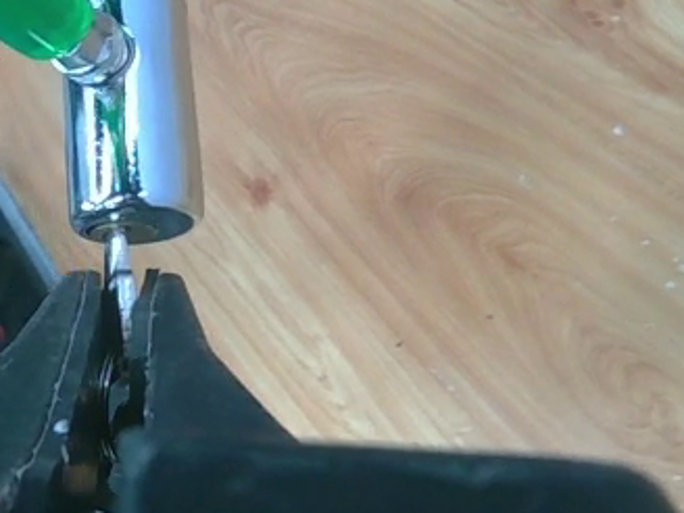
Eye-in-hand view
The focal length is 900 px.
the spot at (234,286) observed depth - 436 millimeters
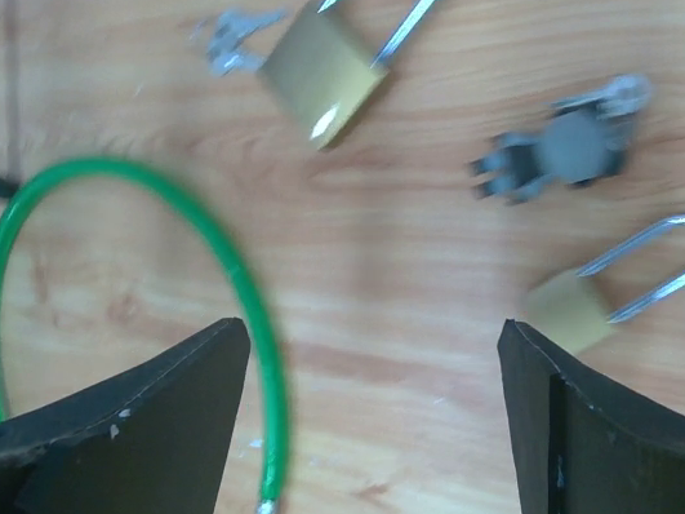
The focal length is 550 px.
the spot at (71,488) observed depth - 73 millimeters
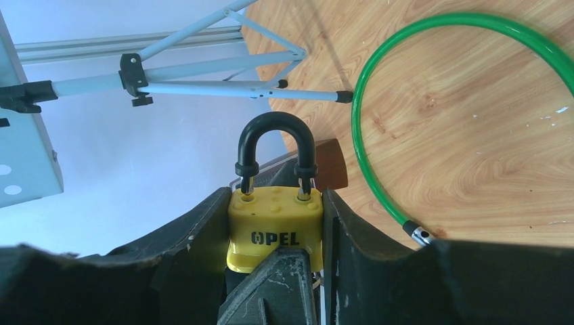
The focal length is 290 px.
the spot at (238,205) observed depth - 131 millimeters
